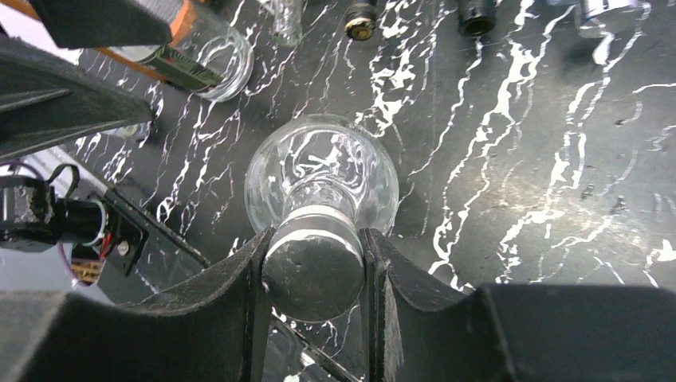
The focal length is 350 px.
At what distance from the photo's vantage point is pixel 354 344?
0.039 meters

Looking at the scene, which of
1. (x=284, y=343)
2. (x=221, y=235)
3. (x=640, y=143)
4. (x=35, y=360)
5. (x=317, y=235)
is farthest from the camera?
(x=221, y=235)

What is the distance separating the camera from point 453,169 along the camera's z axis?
0.994 feet

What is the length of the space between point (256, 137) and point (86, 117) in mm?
239

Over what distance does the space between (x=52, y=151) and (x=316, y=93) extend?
1.776ft

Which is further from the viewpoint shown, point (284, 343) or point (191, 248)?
point (191, 248)

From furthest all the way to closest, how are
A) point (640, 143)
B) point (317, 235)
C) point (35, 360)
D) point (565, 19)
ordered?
point (565, 19) → point (640, 143) → point (317, 235) → point (35, 360)

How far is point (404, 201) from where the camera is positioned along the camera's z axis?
0.318 meters

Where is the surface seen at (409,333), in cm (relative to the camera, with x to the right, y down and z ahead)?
(0.6, 1.3, 3.1)

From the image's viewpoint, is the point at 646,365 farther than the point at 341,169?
No

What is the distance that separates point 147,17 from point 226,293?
0.802 feet

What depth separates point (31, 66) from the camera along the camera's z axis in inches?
5.83

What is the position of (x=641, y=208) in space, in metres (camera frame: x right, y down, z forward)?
(0.215, 0.010, 0.243)

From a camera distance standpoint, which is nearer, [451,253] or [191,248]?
[451,253]

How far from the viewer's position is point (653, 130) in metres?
0.246

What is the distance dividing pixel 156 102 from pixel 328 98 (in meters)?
0.286

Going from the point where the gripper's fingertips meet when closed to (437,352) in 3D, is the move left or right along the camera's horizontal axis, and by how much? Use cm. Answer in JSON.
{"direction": "right", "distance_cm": 1.6}

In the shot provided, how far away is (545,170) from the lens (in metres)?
0.272

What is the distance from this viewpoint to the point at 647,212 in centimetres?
24.1

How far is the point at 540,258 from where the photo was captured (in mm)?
265

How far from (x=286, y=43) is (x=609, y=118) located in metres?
0.297

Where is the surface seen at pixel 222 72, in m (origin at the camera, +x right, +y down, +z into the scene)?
(-0.132, -0.140, 0.394)

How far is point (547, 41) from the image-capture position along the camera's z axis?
11.23 inches

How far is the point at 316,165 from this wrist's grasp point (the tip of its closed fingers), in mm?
47

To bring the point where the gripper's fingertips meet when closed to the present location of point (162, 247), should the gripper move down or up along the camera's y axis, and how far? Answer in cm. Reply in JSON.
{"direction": "down", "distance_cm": 5.3}

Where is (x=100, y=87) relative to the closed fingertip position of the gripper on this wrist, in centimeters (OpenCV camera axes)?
(-10.7, -7.0, 1.6)

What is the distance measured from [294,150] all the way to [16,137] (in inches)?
5.24
